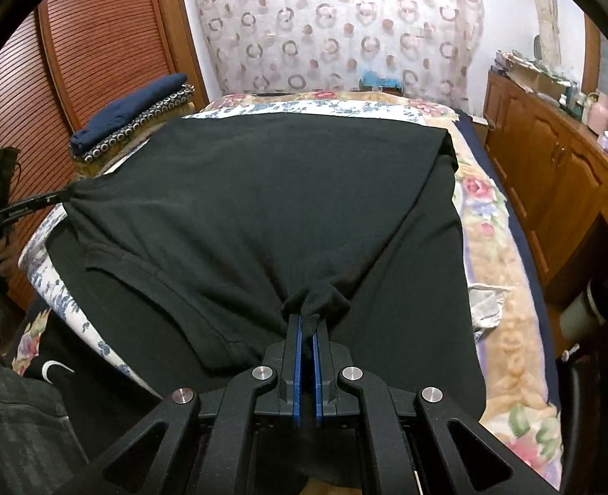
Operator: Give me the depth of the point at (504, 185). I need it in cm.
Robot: 128.1 centimeters.
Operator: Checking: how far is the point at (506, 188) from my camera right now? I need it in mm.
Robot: 1250 millimeters.
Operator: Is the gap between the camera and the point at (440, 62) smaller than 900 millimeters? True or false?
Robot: False.
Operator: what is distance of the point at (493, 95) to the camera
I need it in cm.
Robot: 126.2 centimeters.
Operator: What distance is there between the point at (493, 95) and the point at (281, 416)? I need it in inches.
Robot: 86.5 inches.
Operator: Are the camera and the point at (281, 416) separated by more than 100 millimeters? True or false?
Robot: False.
